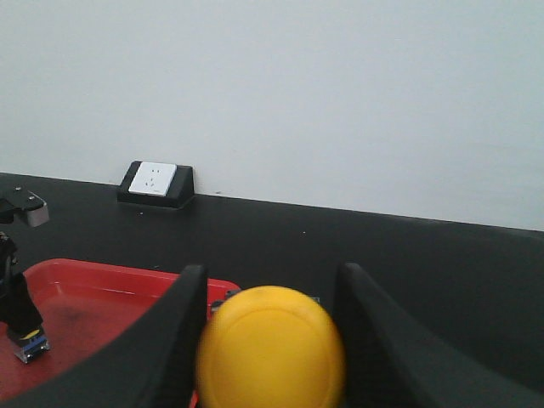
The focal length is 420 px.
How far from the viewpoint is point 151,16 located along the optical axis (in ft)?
2.767

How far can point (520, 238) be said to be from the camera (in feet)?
2.686

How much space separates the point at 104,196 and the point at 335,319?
3.131 ft

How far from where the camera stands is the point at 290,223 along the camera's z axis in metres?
0.853

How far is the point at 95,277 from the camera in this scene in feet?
2.099

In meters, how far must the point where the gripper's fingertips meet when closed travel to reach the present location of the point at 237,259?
0.618

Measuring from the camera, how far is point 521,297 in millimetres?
648

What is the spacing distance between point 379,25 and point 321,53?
0.112 meters

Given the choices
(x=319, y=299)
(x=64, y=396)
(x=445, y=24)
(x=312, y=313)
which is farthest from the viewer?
(x=445, y=24)

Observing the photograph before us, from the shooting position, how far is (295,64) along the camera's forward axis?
2.692 feet

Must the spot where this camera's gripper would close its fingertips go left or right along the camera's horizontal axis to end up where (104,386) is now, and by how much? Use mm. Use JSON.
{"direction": "left", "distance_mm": 25}

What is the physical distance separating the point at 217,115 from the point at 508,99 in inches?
21.94

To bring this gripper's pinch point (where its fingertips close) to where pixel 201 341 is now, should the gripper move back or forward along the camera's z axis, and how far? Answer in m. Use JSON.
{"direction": "back", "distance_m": 0.031}

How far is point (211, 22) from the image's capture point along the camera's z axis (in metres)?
0.822

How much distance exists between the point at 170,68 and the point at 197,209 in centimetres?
30.0

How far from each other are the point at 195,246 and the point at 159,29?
0.442 metres

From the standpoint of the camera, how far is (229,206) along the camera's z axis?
0.930m

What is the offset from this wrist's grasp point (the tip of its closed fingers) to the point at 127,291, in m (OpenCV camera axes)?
(-0.212, 0.117, 0.512)

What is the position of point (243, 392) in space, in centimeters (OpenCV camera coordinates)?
(-0.6, 4.4, 9.5)

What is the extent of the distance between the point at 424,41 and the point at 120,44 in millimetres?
598

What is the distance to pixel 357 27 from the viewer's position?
30.23 inches

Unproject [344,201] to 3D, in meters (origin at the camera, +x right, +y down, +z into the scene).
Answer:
(0.159, 0.020, 0.918)

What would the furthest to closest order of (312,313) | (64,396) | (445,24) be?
(445,24) > (312,313) > (64,396)

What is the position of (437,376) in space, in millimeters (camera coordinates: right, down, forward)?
(26, 29, 67)

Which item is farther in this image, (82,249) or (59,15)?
(59,15)

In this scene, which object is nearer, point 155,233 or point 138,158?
point 155,233

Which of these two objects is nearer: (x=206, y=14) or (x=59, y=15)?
(x=206, y=14)
